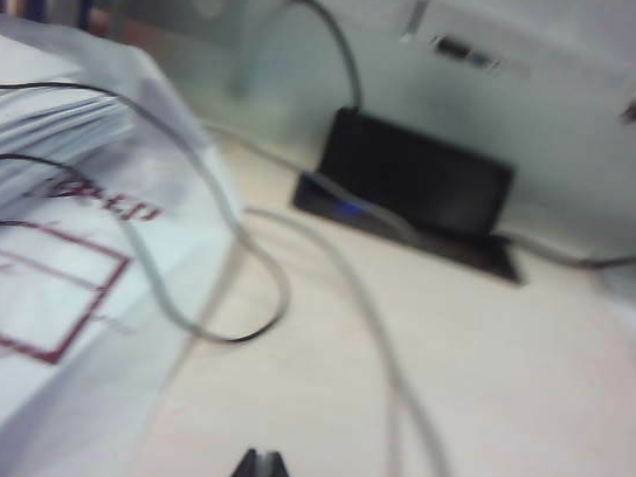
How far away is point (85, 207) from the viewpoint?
0.369m

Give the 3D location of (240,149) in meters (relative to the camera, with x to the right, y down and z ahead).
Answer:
(-0.093, -0.107, 0.637)

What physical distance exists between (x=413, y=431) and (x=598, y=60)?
2.004ft

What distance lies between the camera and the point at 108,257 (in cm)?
33.8

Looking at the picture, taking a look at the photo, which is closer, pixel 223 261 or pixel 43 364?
pixel 43 364

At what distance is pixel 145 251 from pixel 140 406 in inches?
4.39

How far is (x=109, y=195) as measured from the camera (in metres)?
0.393

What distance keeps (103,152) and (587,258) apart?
0.583 meters

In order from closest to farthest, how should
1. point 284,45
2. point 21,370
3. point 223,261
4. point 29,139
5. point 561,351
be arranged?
point 21,370 < point 29,139 < point 223,261 < point 561,351 < point 284,45

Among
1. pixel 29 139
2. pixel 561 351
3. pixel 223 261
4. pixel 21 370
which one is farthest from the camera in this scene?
pixel 561 351

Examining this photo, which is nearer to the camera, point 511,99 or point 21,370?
point 21,370

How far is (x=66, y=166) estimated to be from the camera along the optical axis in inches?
14.62

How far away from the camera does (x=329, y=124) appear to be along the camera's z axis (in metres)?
0.656

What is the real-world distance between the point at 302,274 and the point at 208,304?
98 millimetres

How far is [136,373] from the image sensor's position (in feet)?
0.959

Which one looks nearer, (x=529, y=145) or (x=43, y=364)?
(x=43, y=364)

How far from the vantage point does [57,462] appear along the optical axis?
0.779 feet

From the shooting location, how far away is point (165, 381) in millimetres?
303

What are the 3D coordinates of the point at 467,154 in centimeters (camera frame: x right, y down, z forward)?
(17.7, -9.9, 63.6)

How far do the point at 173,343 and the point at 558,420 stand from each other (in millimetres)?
282

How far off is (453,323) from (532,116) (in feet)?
1.014

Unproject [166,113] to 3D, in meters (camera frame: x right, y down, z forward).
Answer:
(-0.132, -0.108, 0.465)

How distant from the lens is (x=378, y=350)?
39.3 cm
